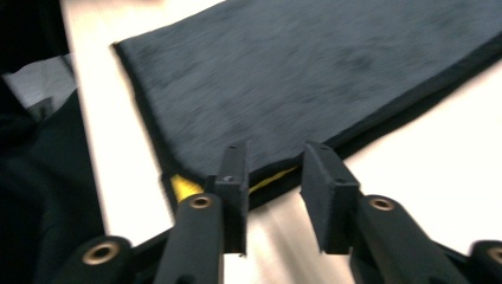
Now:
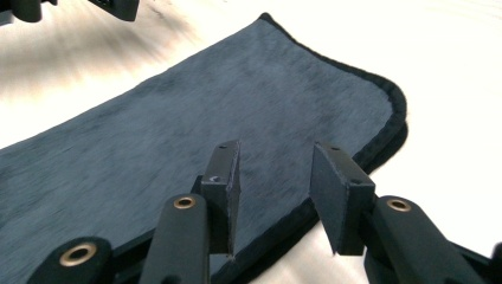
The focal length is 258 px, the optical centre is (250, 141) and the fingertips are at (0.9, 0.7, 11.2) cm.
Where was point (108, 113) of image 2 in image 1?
[234, 7]
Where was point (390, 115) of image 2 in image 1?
out of view
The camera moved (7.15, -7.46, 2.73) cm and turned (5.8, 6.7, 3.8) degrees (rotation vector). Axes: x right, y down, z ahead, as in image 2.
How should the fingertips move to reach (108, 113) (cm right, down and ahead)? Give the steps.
Same point in image 1: (234, 7)
Lens distortion: small
Corrected for the turn = (234, 7) rotated by (-5.8, -6.7, -3.8) degrees = (197, 39)
Shift in x = 197 - 108 = 89 px
Pixels from centre = 197 - 250 = -53 px
Depth = (focal length · move right - pixels from centre · move ahead) / shift = (258 · 7.15 - (-53) · 2.73) / 89 = (1844.7 - (-144.69)) / 89 = 1989.39 / 89 = 22.4 cm
Right of the camera = (x - centre x) · depth / focal length = (108 - 250) · 22.4 / 258 = -12.3 cm
Down from the camera = (y - centre y) · depth / focal length = (113 - 141) · 22.4 / 258 = -2.4 cm
From the fingertips = (right, down, depth) - fingertips = (-12.3, -2.4, 22.4) - (0.9, 0.7, 11.2) = (-13.2, -3.1, 11.2) cm
Would the fingertips close on that exact spot? no
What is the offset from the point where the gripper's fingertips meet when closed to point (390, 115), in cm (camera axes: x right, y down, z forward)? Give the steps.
Same point in image 1: out of view, so can't triangulate
Estimated depth ≈ 18.3 cm
Right of the camera = (x - centre x) · depth / focal length = (390 - 250) · 18.3 / 258 = 9.9 cm
Down from the camera = (y - centre y) · depth / focal length = (115 - 141) · 18.3 / 258 = -1.8 cm
From the fingertips = (right, down, depth) - fingertips = (9.9, -1.8, 18.3) - (0.9, 0.7, 11.2) = (9.0, -2.5, 7.1) cm
Would the fingertips close on that exact spot? no
